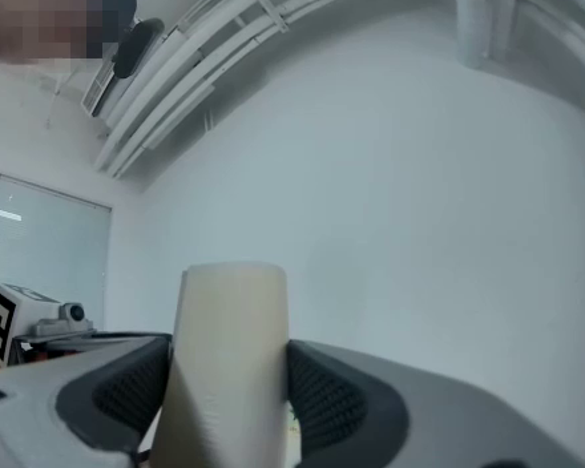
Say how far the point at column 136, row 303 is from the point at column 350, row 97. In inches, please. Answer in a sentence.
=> The 3D distance between the point at column 136, row 303 and the point at column 350, row 97 comes to 86.0 inches.
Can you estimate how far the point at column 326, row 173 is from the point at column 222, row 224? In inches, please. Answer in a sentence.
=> The point at column 326, row 173 lies at a distance from the point at column 222, row 224 of about 25.4 inches.
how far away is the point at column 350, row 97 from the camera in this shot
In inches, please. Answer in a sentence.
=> From the lens, the point at column 350, row 97 is about 39.1 inches away.
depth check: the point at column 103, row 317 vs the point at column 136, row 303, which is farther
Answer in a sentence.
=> Checking the point at column 103, row 317 against the point at column 136, row 303, the farther from the camera turns out to be the point at column 136, row 303.
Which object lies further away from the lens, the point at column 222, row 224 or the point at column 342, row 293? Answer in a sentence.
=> Of the point at column 222, row 224 and the point at column 342, row 293, the one sitting further away is the point at column 222, row 224.
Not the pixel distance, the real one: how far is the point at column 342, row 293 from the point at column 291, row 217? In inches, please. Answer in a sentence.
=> Between the point at column 342, row 293 and the point at column 291, row 217, the distance is 16.3 inches.
